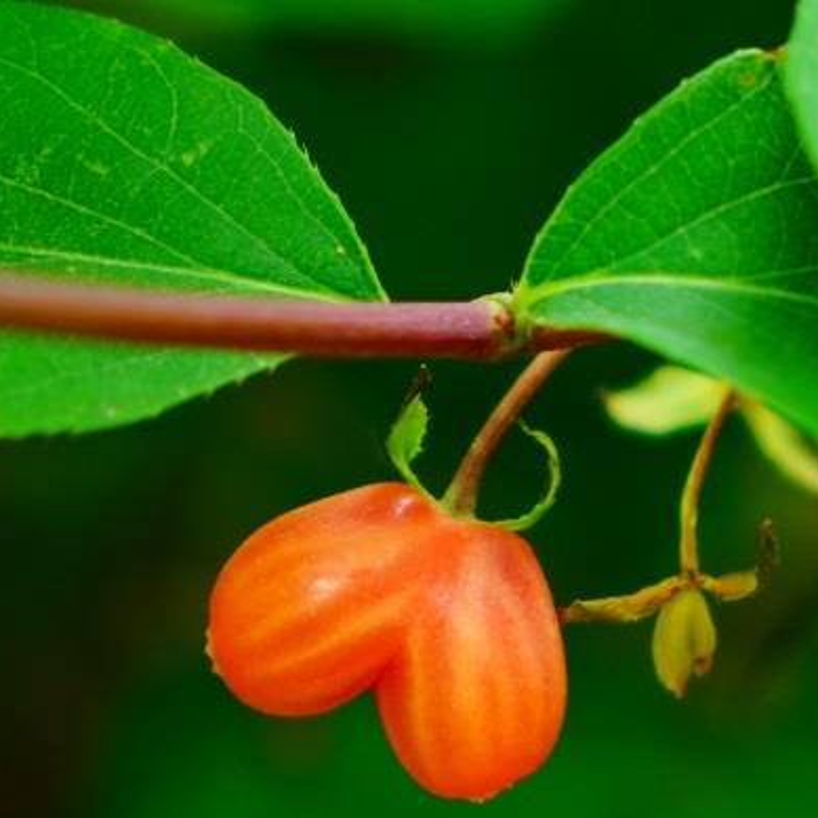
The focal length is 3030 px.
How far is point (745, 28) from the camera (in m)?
0.217
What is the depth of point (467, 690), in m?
0.137
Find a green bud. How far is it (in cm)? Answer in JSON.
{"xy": [684, 640], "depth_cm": 14.7}
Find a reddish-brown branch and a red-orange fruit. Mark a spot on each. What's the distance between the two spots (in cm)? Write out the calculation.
Reddish-brown branch: at (497, 432), depth: about 14.3 cm
Red-orange fruit: at (398, 631), depth: about 13.9 cm
Difference in the image plane: about 1.0 cm
Depth difference = 14.3 - 13.9 = 0.4 cm
Distance = sqrt(difference in the image plane^2 + depth difference^2) = sqrt(1.0^2 + 0.4^2) = 1.1 cm
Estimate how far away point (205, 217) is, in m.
0.146
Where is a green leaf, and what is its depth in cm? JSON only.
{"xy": [411, 432], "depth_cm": 14.3}
